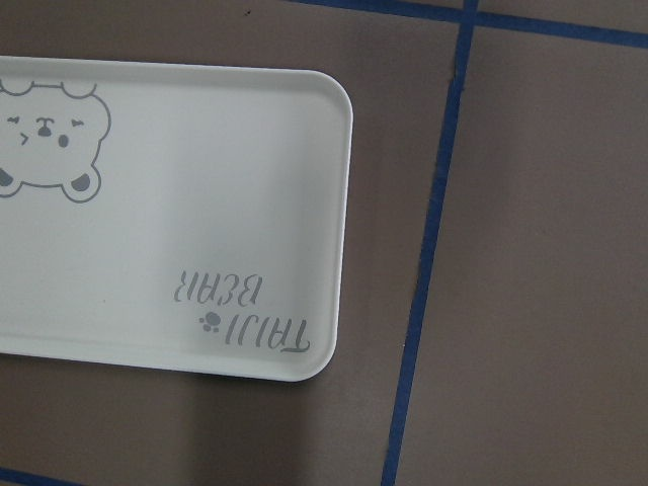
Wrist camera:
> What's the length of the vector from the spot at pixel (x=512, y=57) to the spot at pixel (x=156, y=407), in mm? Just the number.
368
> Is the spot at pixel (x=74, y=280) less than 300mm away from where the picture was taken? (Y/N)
N
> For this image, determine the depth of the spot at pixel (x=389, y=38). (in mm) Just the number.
338
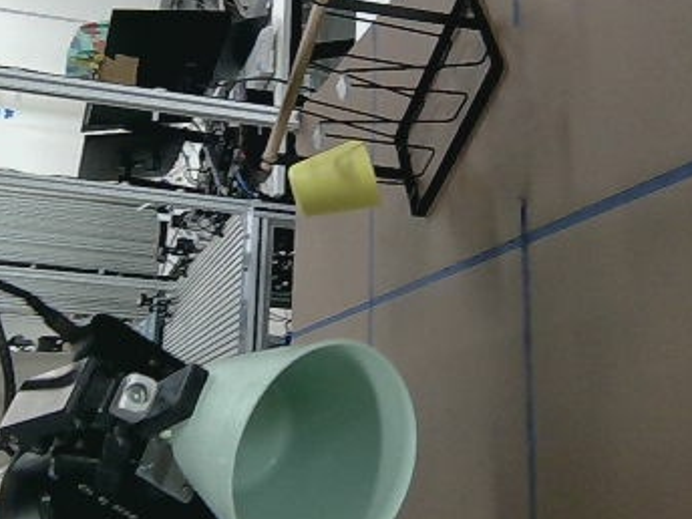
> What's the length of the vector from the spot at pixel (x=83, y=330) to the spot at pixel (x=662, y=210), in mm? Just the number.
389
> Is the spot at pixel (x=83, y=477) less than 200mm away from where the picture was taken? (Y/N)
N
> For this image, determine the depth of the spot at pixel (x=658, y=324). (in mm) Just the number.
642
